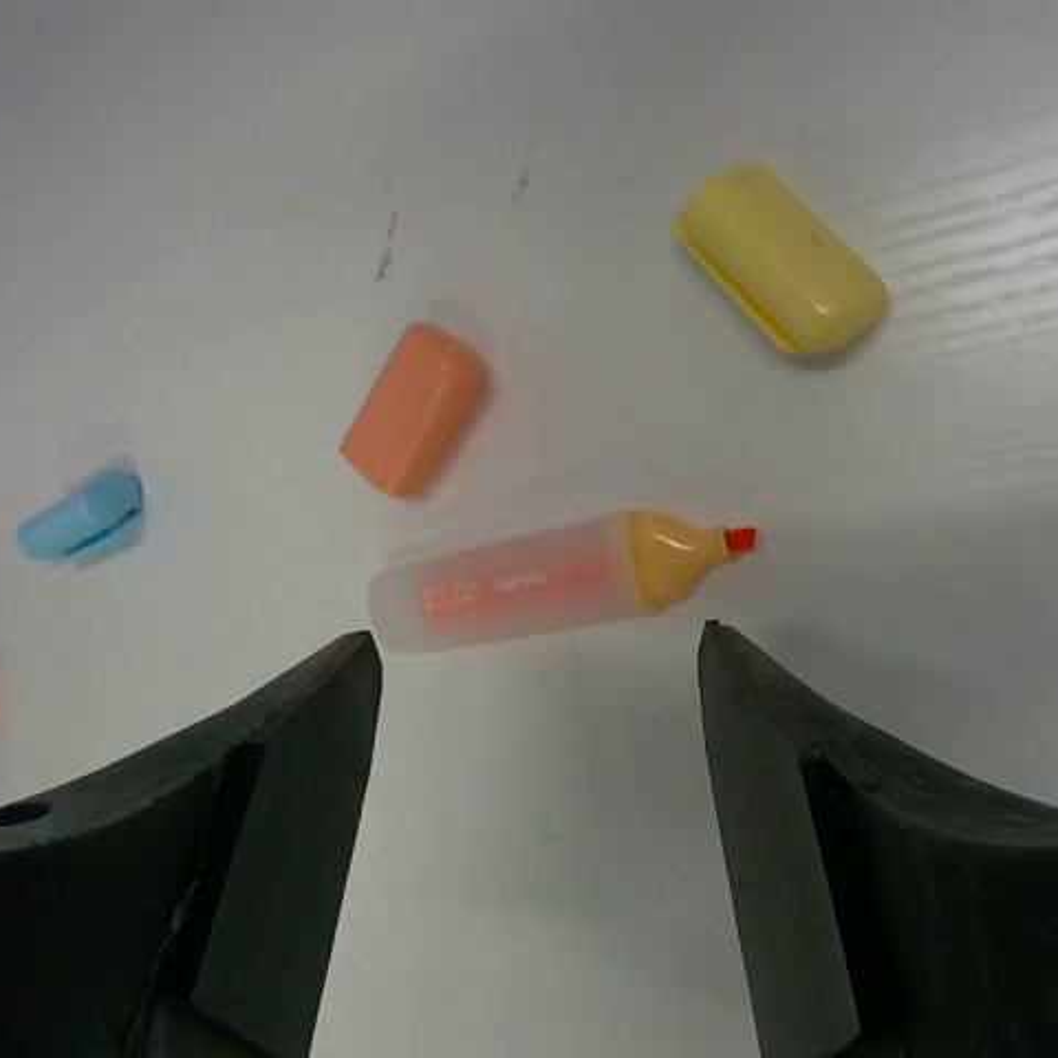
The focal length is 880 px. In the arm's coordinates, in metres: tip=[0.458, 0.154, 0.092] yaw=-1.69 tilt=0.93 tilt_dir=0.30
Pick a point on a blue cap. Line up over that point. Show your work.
Blue cap: pixel (106, 505)
Where the gripper would land: (652, 612)
Error right in the picture ≈ -0.184 m
Error up in the picture ≈ 0.023 m
Picture right, in the arm's axes = (cos(yaw), sin(yaw)) = (cos(-1.69), sin(-1.69)) = (-0.119, -0.993)
Picture up, in the arm's axes = (-sin(yaw), cos(yaw)) = (0.993, -0.119)
Move = error right · picture right + error up · picture up = -0.184 · (-0.119, -0.993) + 0.023 · (0.993, -0.119) = (0.045, 0.180) m
New position = tip + move = (0.458, 0.154) + (0.045, 0.180) = (0.503, 0.334) m
Distance to move = √(0.045² + 0.180²) = 0.186 m
Lined up already (within 0.02 m)? 0.186 ≥ 0.02, so no
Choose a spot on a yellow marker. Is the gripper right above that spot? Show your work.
Yellow marker: pixel (757, 241)
Where the gripper would land: (652, 612)
Error right in the picture ≈ 0.028 m
Error up in the picture ≈ 0.073 m
Picture right, in the arm's axes = (cos(yaw), sin(yaw)) = (cos(-1.69), sin(-1.69)) = (-0.119, -0.993)
Picture up, in the arm's axes = (-sin(yaw), cos(yaw)) = (0.993, -0.119)
Move = error right · picture right + error up · picture up = 0.028 · (-0.119, -0.993) + 0.073 · (0.993, -0.119) = (0.069, -0.036) m
New position = tip + move = (0.458, 0.154) + (0.069, -0.036) = (0.527, 0.118) m
Distance to move = √(0.069² + (-0.036)²) = 0.078 m
Lined up (within 0.02 m)? 0.078 ≥ 0.02, so no
